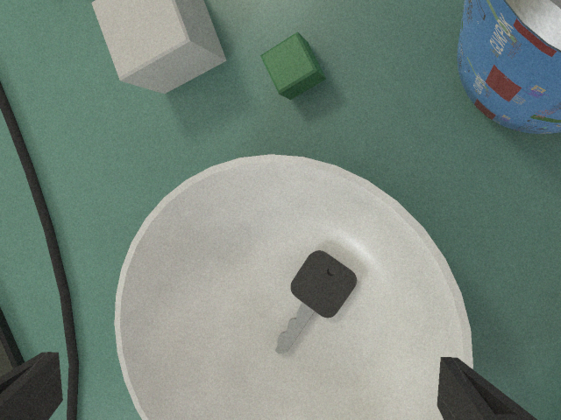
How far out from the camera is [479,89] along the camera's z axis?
16.3cm

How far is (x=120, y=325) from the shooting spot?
0.700ft

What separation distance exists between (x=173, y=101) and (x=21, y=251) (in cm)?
13.3

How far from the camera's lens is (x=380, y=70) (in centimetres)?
20.9

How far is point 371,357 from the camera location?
21.5 centimetres

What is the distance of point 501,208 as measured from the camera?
197 mm

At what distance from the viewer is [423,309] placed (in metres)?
0.193

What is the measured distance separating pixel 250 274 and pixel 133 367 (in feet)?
0.223

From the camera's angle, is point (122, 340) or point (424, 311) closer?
point (424, 311)

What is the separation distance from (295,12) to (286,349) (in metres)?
0.158

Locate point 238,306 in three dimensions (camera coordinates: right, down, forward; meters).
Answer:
(-0.021, 0.048, 0.234)

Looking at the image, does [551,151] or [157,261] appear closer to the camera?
[551,151]

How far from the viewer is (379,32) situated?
0.208m

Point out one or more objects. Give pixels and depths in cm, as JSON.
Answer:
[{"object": "key", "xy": [316, 293], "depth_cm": 21.7}, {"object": "cube", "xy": [293, 66], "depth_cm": 20.2}, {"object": "bowl", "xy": [241, 299], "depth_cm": 23.4}]

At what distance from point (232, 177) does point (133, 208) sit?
8.1cm

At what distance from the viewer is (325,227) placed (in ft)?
0.702

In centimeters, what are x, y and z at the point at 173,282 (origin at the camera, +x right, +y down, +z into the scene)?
(-5.1, 3.5, 22.9)

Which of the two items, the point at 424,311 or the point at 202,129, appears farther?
the point at 202,129
